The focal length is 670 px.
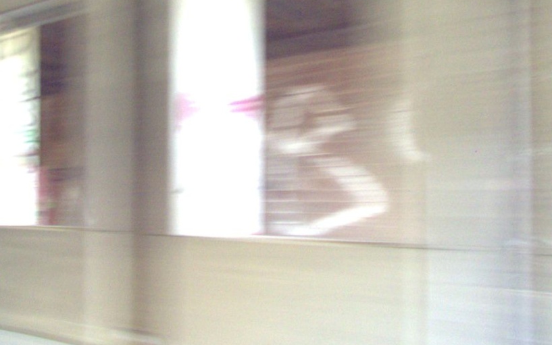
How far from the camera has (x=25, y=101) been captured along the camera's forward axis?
766cm

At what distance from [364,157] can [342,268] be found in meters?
7.04

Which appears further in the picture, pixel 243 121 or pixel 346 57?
pixel 346 57

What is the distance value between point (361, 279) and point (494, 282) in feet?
2.63

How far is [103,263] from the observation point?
605cm

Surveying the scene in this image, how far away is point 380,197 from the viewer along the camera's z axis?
11503 millimetres

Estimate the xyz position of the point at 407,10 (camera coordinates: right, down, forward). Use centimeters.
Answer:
(83, -102, 460)

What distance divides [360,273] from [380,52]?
7407mm

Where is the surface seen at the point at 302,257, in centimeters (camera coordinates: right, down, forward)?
(18, 60, 494)

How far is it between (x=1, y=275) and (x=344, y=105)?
260 inches

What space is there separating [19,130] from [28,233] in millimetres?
1446

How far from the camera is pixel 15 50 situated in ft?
24.7

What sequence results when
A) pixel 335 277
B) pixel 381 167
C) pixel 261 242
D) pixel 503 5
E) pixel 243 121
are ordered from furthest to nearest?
pixel 381 167
pixel 243 121
pixel 261 242
pixel 335 277
pixel 503 5

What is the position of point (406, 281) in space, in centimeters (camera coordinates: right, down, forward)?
(82, 69, 454)

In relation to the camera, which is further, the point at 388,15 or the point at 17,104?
the point at 17,104

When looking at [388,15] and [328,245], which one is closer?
[388,15]

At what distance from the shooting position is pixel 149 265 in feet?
19.2

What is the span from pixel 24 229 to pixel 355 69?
6.51 metres

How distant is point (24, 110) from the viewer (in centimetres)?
759

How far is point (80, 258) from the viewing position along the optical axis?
20.5 feet

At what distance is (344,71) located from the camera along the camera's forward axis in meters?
11.6

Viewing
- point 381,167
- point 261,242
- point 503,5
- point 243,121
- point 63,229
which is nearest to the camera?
point 503,5

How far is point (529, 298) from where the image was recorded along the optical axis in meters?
4.27
